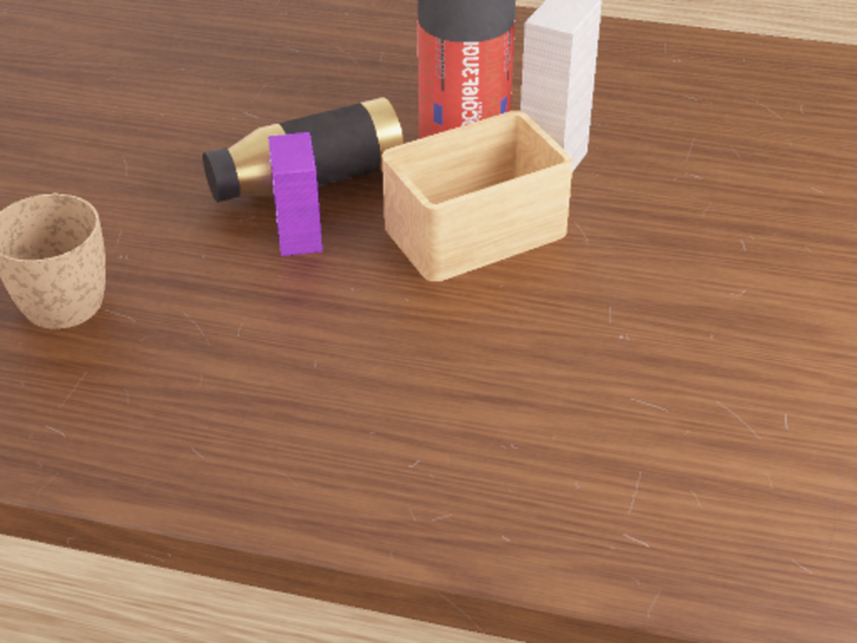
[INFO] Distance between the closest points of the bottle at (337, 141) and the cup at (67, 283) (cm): 7.9
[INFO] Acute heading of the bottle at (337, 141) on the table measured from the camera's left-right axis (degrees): 24
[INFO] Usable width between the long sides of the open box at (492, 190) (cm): 5.4
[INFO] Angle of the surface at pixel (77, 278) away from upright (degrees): 4
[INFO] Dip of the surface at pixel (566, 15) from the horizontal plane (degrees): 0
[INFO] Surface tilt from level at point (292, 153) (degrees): 0
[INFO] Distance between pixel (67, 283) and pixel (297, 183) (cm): 13.2
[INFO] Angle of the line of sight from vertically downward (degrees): 47
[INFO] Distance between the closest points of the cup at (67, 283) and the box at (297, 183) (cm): 9.4
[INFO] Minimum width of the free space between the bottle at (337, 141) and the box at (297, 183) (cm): 0.6
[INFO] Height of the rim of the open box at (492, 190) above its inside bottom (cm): 4.6
